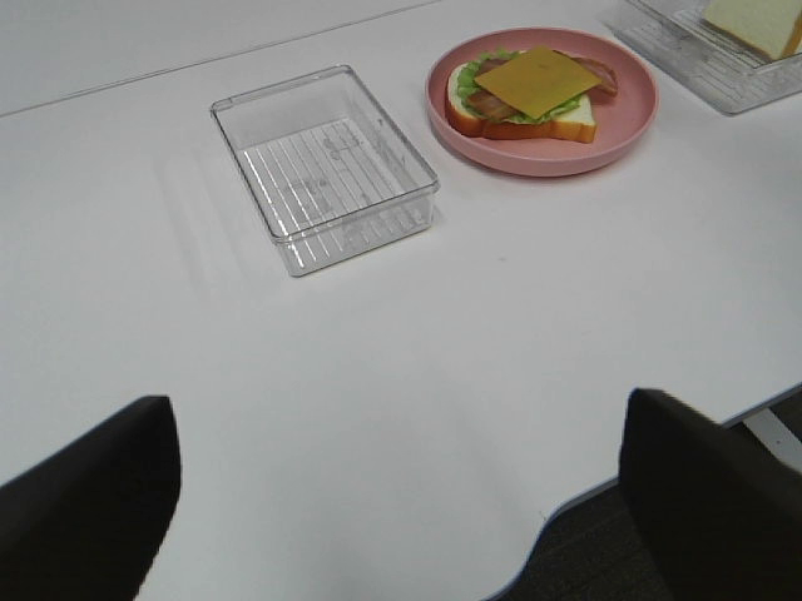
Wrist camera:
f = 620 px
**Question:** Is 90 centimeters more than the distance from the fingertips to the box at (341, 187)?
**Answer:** yes

